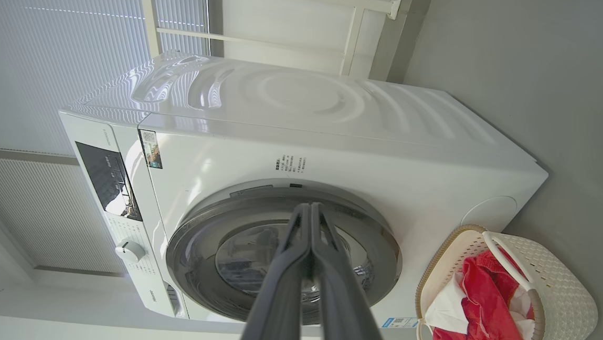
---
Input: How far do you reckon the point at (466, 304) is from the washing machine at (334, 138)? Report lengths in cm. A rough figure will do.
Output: 40 cm
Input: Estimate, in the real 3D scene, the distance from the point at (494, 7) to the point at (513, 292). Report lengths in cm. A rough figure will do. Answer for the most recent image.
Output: 65 cm
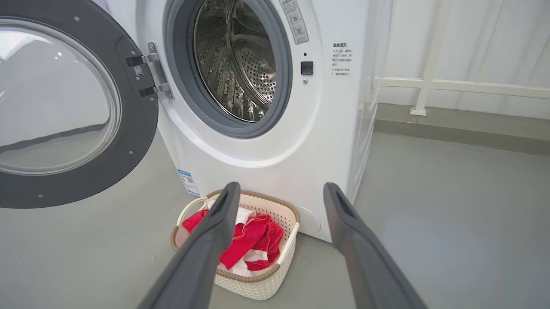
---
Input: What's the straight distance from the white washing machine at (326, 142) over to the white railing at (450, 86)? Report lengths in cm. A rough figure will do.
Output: 101 cm
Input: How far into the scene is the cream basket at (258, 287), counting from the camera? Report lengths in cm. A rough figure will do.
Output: 43 cm
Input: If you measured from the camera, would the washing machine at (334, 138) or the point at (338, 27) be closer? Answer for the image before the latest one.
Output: the washing machine at (334, 138)
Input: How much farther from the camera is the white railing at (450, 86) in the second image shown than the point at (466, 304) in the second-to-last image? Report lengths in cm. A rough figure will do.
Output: 53 cm
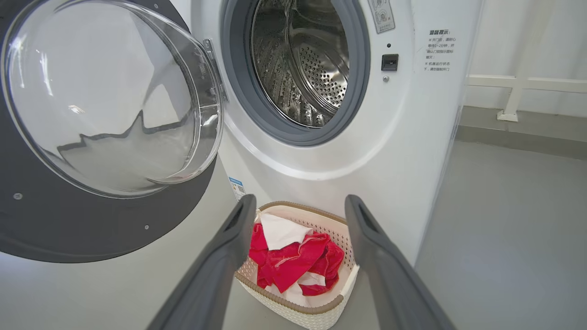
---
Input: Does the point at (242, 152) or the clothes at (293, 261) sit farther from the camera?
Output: the point at (242, 152)
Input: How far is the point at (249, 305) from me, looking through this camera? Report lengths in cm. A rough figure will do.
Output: 54 cm
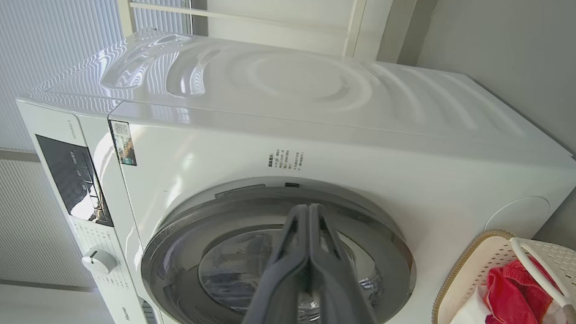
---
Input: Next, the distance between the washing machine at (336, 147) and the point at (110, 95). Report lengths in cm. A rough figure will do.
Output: 34 cm
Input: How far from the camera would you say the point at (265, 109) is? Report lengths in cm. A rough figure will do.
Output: 48 cm
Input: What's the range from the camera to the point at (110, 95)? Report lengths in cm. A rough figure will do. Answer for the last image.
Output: 45 cm
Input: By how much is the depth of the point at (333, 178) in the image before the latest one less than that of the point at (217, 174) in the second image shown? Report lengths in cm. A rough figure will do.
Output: 18 cm
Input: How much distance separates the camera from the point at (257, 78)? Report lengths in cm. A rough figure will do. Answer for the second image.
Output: 81 cm
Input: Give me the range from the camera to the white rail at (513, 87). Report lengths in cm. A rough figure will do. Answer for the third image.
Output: 88 cm
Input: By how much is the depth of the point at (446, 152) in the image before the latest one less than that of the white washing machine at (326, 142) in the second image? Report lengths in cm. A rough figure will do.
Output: 8 cm
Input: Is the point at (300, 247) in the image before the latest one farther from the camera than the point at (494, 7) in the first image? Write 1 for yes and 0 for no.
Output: 0
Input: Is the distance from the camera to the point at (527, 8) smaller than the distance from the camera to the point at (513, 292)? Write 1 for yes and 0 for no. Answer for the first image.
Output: 0
